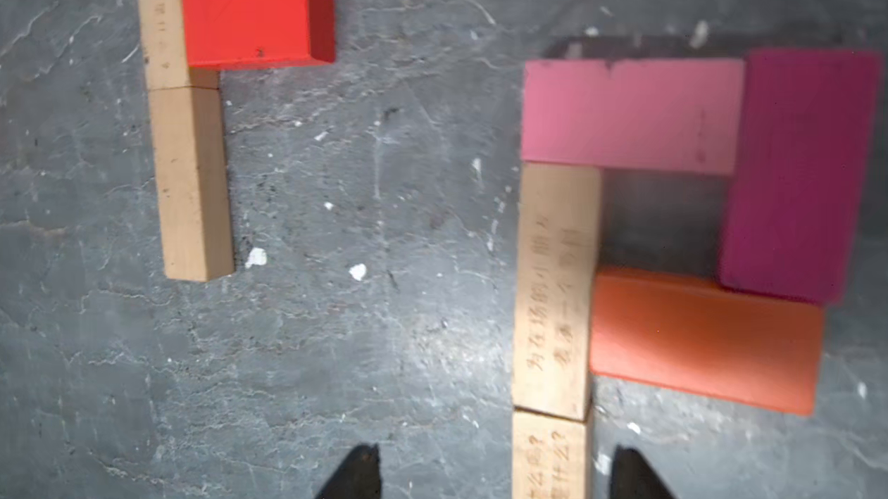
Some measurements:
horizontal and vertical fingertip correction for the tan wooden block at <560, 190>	right 1 in and up 1 in
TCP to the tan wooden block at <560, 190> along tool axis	3 in
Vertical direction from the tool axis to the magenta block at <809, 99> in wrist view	up
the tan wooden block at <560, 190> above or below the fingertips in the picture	above
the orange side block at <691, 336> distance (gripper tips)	3 in
